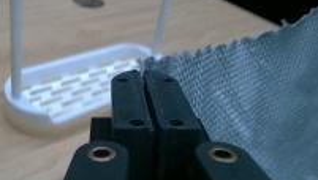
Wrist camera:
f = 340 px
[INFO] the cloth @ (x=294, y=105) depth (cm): 21.9
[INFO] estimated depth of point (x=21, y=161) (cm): 24.3
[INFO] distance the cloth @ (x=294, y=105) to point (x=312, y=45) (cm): 3.8
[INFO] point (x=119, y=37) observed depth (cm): 44.0
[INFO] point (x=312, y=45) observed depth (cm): 22.0
